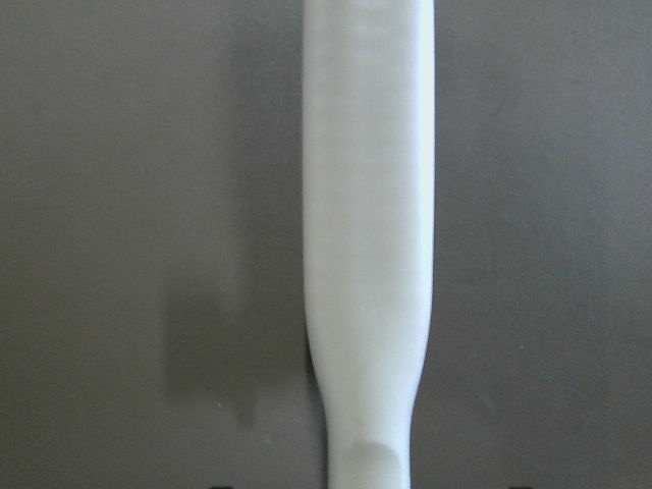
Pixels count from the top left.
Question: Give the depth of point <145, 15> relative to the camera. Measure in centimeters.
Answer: I'd estimate 20.3 cm.

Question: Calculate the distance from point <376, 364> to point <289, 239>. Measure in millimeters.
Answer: It comes to 76 mm.

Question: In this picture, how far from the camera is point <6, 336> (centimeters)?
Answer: The camera is 20.3 cm from point <6, 336>.

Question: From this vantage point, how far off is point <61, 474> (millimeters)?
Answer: 201 mm from the camera.

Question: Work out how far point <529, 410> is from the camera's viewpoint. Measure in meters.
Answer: Maybe 0.194 m.

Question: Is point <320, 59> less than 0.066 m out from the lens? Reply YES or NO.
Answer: NO

